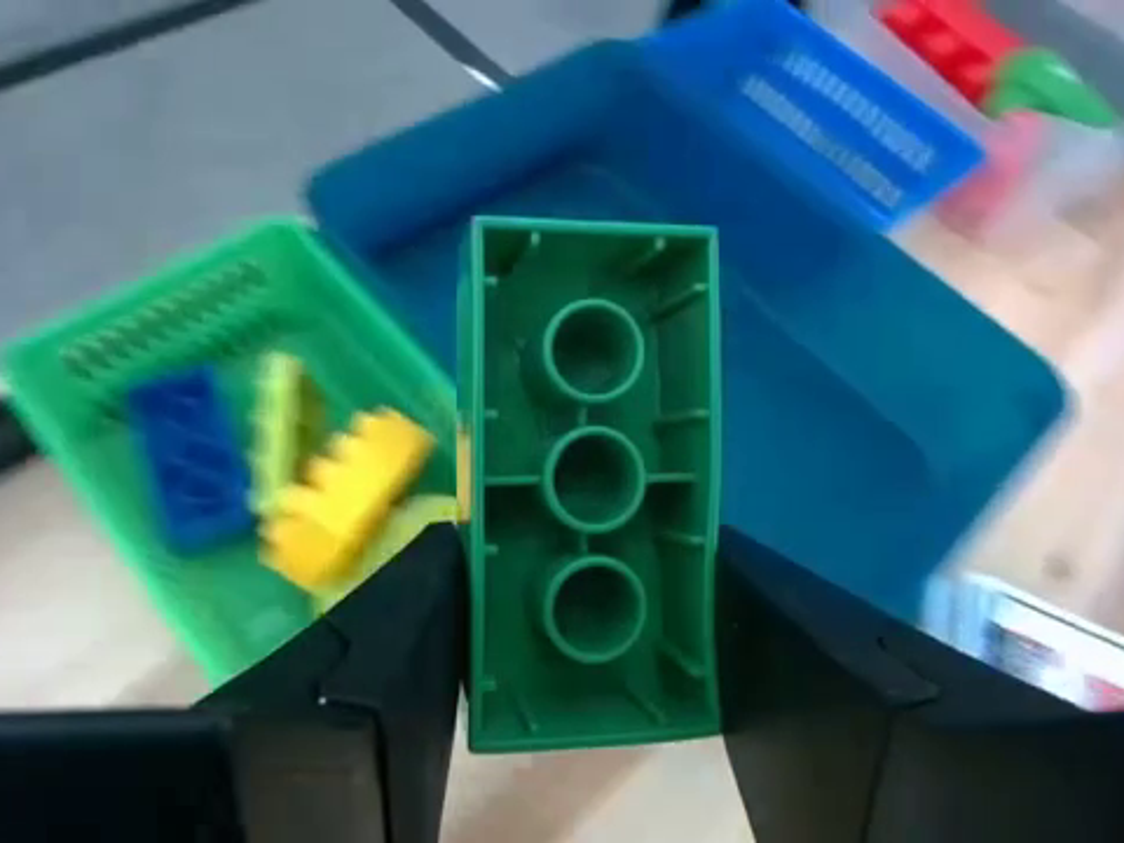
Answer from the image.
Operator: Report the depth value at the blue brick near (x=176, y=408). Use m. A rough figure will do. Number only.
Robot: 0.27
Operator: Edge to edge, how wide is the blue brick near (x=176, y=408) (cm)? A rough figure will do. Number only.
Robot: 3
